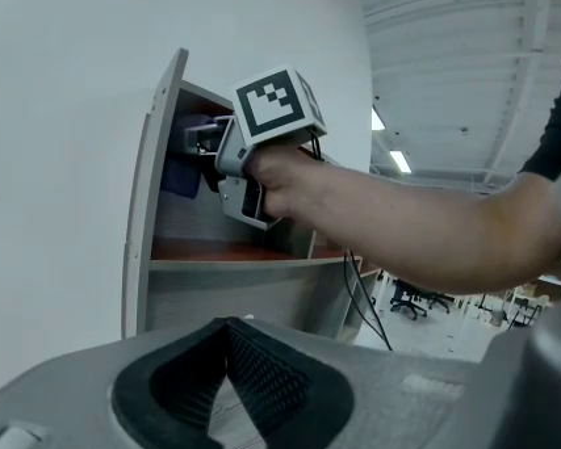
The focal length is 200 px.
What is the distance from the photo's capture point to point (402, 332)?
252.8 cm

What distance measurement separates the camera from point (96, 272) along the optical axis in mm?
238

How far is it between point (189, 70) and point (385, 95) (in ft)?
10.149

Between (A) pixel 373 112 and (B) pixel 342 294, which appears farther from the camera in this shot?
(A) pixel 373 112

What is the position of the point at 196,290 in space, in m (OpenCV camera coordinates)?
(-0.173, 0.144, 0.382)

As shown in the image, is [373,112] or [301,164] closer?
[301,164]

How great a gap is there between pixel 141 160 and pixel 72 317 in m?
0.307

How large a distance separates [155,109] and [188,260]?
0.218 meters

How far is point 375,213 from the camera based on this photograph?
19.2cm

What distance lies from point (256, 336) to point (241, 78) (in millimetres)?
498

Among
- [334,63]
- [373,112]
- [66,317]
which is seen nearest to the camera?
[66,317]

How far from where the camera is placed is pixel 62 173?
0.183m

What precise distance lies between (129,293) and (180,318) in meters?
0.167

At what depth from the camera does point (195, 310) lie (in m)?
0.389

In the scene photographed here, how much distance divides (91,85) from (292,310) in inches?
31.26

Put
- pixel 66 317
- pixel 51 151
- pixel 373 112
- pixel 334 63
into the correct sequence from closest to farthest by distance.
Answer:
1. pixel 51 151
2. pixel 66 317
3. pixel 334 63
4. pixel 373 112

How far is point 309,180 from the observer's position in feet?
0.655

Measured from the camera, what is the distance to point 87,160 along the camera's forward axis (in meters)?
0.208

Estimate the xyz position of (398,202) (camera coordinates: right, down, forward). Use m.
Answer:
(0.116, -0.020, 0.189)

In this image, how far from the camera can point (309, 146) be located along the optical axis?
1.182 feet

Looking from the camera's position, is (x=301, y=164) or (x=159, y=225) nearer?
(x=301, y=164)

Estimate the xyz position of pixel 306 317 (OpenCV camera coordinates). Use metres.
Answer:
(0.111, 0.357, 0.747)

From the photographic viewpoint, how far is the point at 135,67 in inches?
9.01
